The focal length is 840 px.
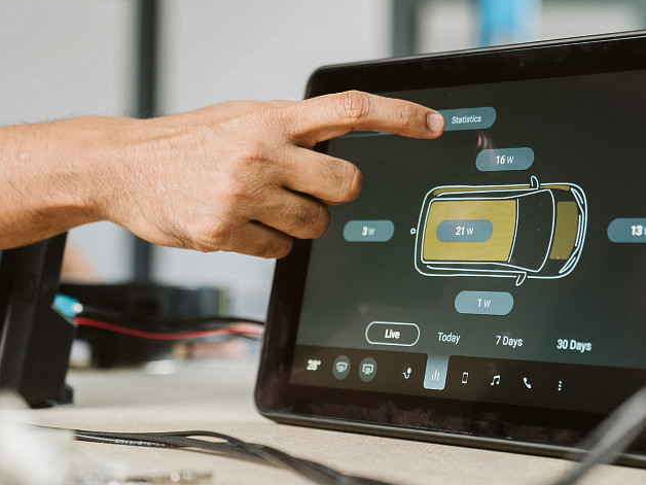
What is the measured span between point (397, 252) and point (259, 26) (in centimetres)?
318

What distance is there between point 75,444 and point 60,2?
340 centimetres

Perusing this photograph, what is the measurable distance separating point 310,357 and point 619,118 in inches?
10.7

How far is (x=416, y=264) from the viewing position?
22.4 inches

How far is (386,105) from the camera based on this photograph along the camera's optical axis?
1.84 feet

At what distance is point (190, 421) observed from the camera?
0.64 metres

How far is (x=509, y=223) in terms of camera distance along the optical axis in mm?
530

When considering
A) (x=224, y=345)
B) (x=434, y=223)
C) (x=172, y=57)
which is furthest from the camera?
(x=172, y=57)

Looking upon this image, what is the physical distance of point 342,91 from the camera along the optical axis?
650 mm

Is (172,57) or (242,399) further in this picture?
(172,57)

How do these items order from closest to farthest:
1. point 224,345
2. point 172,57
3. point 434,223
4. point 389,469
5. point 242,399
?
point 389,469, point 434,223, point 242,399, point 224,345, point 172,57

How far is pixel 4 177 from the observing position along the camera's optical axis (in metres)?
0.64

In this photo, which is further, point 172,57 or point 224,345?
point 172,57

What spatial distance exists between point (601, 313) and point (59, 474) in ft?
1.00

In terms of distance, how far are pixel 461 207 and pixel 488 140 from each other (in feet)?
0.16

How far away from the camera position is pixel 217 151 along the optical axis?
23.1 inches

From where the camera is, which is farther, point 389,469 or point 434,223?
point 434,223

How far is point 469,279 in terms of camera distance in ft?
1.78

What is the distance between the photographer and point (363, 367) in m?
0.57

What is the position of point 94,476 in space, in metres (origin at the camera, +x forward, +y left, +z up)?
(0.40, 0.11, -0.11)

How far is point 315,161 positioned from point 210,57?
312 cm

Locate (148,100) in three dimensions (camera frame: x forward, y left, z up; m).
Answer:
(3.59, 0.72, 0.59)

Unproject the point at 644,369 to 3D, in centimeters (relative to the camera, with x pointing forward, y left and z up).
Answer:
(46, -18, -7)
